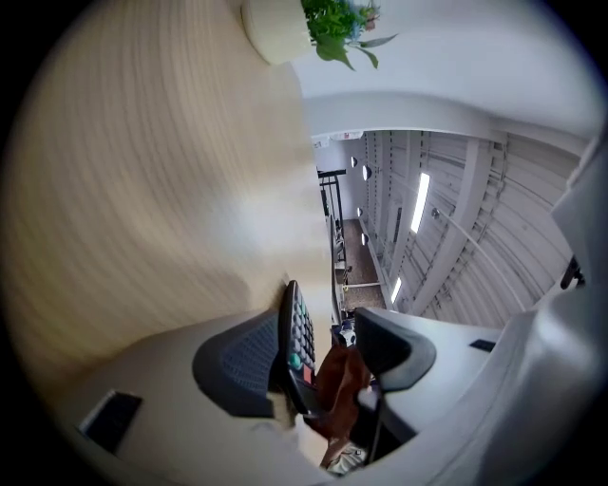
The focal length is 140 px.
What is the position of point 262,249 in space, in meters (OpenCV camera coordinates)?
(-0.053, 0.011, 0.139)

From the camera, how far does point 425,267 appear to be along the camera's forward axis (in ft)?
10.014

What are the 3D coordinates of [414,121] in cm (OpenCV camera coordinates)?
(80.5, -94.1, 81.6)

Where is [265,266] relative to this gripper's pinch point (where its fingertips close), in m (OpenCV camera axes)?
(-0.059, -0.024, 0.031)

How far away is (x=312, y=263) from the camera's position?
0.357 m

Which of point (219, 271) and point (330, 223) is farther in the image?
point (330, 223)

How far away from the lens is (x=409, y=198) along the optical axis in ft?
10.819

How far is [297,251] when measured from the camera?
25.7 centimetres

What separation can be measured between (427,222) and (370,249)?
2322 millimetres

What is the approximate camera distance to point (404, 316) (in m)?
0.063

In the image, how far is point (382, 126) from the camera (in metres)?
0.894

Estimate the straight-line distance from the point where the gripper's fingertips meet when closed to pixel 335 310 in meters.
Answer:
1.301

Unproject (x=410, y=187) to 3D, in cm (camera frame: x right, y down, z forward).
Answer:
(242.5, -128.1, 311.6)

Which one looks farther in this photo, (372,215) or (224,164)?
(372,215)

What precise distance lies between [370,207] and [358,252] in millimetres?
1758

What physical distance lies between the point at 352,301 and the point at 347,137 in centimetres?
469.4

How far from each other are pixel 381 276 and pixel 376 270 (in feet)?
0.970

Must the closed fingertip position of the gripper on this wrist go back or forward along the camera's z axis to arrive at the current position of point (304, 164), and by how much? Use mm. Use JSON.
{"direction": "forward", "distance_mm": 279}

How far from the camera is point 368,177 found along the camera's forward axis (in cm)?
459.7

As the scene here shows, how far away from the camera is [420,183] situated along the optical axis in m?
2.103

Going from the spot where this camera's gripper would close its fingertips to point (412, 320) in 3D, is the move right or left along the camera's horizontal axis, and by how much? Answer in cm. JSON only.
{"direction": "right", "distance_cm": 4.1}

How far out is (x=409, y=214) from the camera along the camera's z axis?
3.516 m

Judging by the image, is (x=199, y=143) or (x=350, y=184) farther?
(x=350, y=184)

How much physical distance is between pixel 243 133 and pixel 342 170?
181.78 inches

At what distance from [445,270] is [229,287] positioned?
3267 millimetres

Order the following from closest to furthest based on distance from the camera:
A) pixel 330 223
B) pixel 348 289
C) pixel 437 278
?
1. pixel 330 223
2. pixel 437 278
3. pixel 348 289

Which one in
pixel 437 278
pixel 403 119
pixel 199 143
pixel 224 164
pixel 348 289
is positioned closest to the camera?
pixel 199 143
